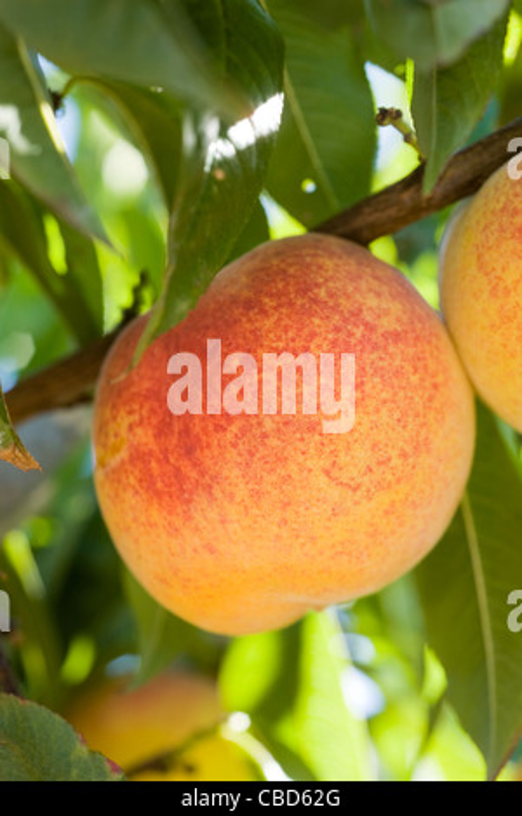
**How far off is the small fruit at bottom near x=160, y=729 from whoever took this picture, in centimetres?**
Estimated at 45.8 centimeters.

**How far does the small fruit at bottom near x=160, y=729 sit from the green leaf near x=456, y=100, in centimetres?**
About 24.5 centimeters apart.

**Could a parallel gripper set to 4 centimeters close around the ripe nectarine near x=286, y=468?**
No.

